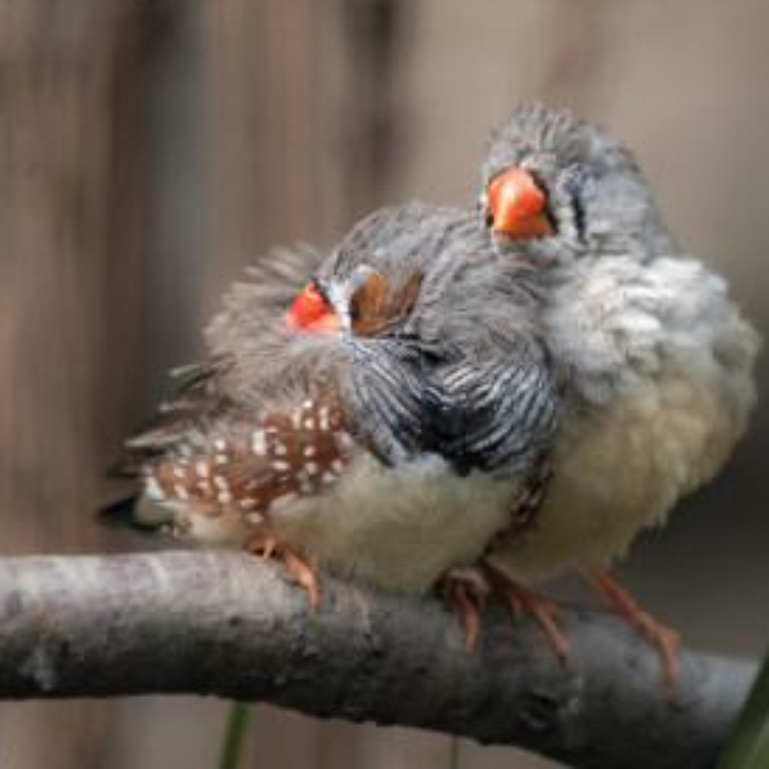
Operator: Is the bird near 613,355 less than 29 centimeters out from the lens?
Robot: No.
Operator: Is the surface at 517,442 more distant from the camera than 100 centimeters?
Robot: No.
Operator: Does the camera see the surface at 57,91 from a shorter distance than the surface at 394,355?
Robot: No.
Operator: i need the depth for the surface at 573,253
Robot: About 53.7 centimeters.
